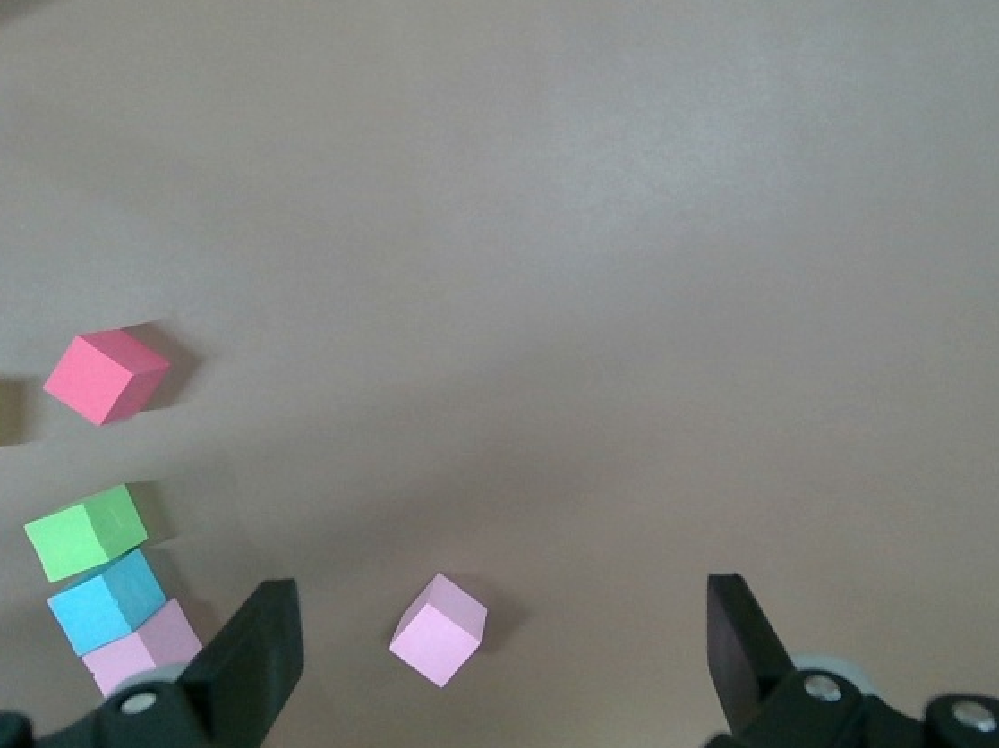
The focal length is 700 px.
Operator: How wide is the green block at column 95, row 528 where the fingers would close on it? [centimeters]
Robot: 5.8 cm
